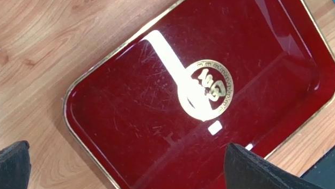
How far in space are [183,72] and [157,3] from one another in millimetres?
66

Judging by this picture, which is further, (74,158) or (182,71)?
(182,71)

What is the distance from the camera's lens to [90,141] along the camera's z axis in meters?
0.297

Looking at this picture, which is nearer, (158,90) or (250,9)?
(158,90)

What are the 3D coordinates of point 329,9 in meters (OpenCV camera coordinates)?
(0.162, -0.085, 0.376)

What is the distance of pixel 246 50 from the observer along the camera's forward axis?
343 millimetres

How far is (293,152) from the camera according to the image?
0.375 metres

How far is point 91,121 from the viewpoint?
29.7cm

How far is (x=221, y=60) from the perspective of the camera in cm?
33.5

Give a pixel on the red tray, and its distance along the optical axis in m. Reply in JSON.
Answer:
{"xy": [264, 49], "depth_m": 0.349}

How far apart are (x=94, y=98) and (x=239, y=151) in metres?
0.187

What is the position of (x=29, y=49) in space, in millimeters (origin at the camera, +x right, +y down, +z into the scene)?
(-114, -37, 278)

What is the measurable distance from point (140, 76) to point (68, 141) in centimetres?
8.5

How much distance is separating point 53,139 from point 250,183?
0.212 metres

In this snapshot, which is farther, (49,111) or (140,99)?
(140,99)

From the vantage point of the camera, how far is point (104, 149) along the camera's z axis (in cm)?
30.3

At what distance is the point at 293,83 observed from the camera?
364mm

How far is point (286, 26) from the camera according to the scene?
1.166ft
